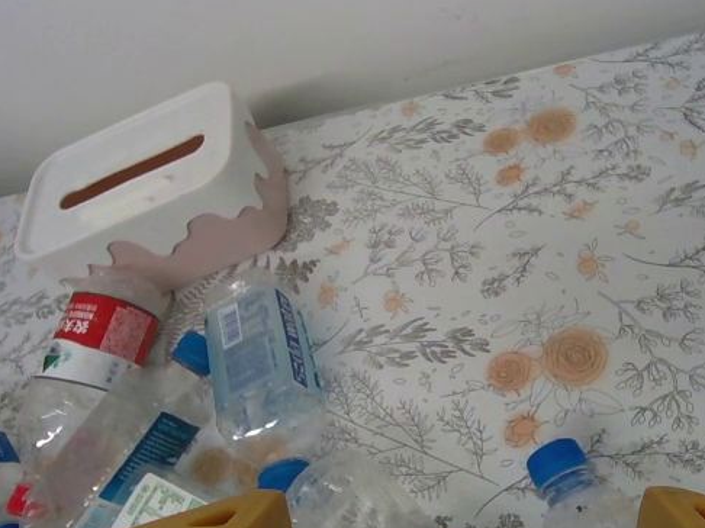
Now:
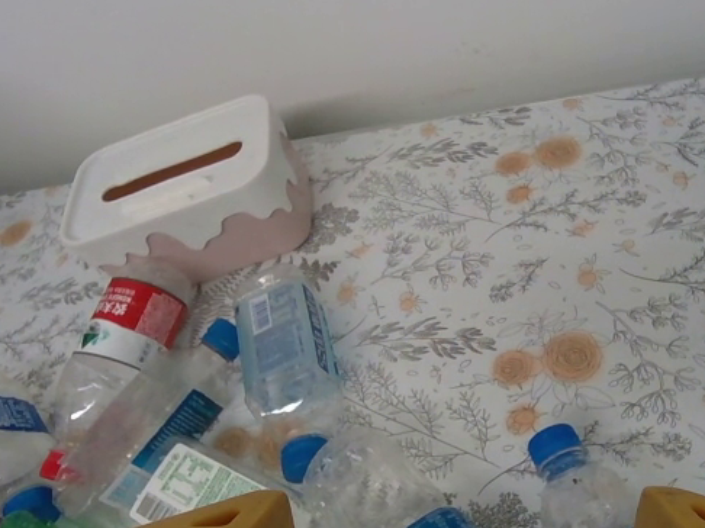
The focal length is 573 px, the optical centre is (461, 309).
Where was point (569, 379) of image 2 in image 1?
[571, 382]
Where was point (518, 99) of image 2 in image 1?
[506, 68]
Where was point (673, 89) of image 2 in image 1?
[676, 46]
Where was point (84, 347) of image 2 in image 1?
[45, 371]
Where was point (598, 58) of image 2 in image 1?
[591, 17]
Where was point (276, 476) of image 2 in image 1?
hidden
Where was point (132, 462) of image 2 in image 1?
[100, 495]
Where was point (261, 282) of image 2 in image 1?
[233, 288]
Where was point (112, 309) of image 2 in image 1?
[73, 327]
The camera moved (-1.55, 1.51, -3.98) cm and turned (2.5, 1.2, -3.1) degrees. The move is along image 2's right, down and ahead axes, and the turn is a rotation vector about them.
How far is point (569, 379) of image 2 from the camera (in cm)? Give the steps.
Same point in image 1: (571, 382)
Lens distortion: small
Without the rotation = (571, 382) rotated by (-2.5, -1.2, 3.1) degrees = (555, 413)
Parallax in y = 413 - 379 = 34 px
Pixels from centre = 413 - 309 = 104 px
Depth = (focal length · move down - pixels from centre · move ahead) / parallax = (573 · 1.51 - 104 · (-3.98)) / 34 = (865.23 - (-413.92)) / 34 = 1279.15 / 34 = 37.6 cm
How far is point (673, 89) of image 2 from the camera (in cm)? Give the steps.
Same point in image 1: (676, 46)
Lens distortion: small
Without the rotation = (676, 46) rotated by (-2.5, -1.2, 3.1) degrees = (671, 89)
Parallax in x = 671 - 673 = -2 px, too small to triangulate
Depth ≈ 50.7 cm
